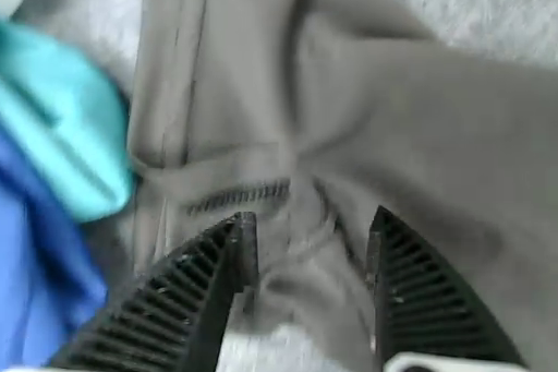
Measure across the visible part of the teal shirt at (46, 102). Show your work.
Real size ≈ 3.0 cm
Opposite edges: (10, 133), (94, 63)
Size in pixels = √((94 - 10)² + (133 - 63)²) = 109 px
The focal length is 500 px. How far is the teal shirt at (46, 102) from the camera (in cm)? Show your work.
Distance from the camera = focal length · real size / size in pixels = 500 · 3.0 / 109 = 13.8 cm
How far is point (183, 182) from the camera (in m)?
0.150
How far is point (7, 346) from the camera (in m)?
0.143
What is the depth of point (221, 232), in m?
0.120
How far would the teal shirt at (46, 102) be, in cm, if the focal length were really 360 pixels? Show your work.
Distance from the camera = focal length · real size / size in pixels = 360 · 3.0 / 109 = 9.9 cm
